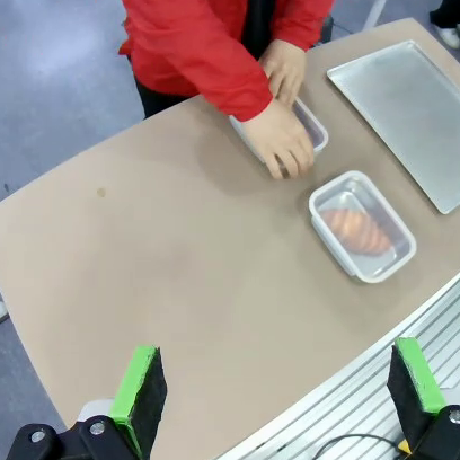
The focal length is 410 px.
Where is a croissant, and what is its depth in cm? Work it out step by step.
Location: (356, 230)
Edge pixels: (339, 209), (377, 254)
Size in pixels = √((377 − 339)² + (254 − 209)²) = 59 px
True size ≈ 10.9 cm
Distance from the camera = focal length × true size ÷ size in pixels = 410 × 10.9 ÷ 59 = 75.7 cm
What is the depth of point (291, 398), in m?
0.636
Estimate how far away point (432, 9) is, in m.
2.372
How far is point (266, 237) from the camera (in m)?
0.722
